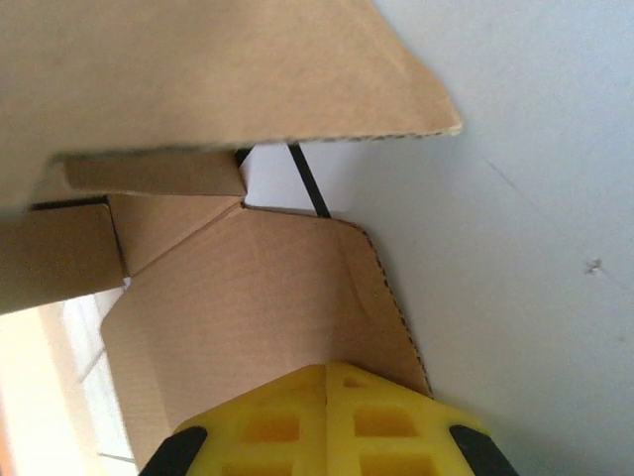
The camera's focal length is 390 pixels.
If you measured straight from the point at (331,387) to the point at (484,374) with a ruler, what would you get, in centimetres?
3 cm

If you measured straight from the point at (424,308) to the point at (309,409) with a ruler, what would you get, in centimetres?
3 cm

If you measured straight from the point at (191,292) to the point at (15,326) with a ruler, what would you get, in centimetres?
63 cm

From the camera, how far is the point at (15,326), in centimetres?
62 cm

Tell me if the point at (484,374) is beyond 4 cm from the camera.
yes

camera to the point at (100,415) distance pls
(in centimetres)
46 cm

